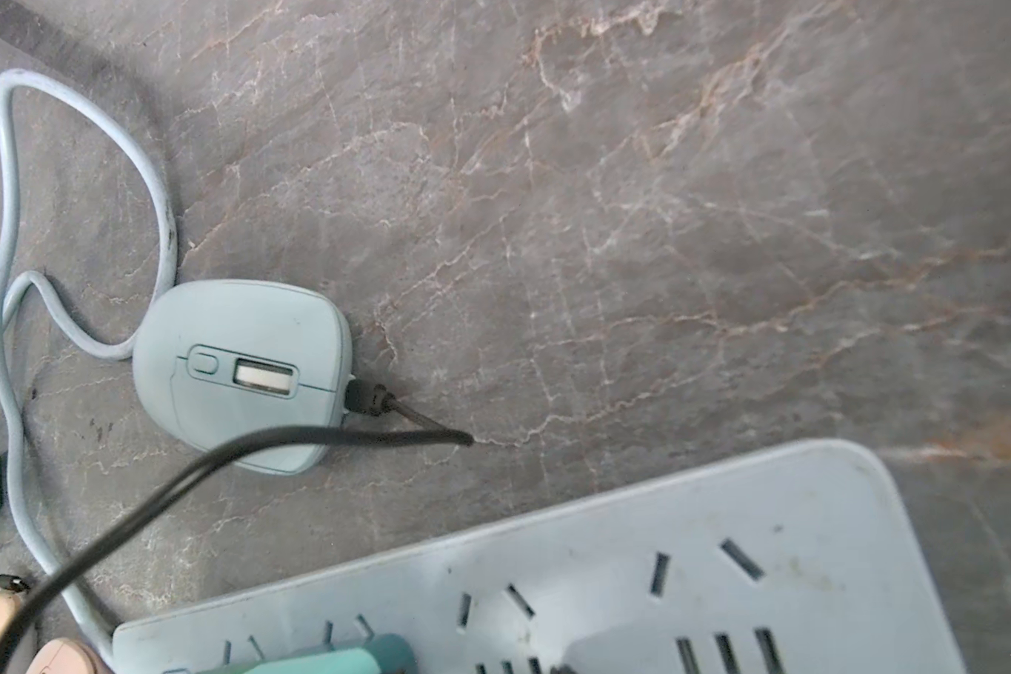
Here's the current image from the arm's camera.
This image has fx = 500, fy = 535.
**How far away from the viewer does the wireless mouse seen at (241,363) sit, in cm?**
That's 15.6 centimeters.

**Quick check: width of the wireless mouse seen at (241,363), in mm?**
48 millimeters

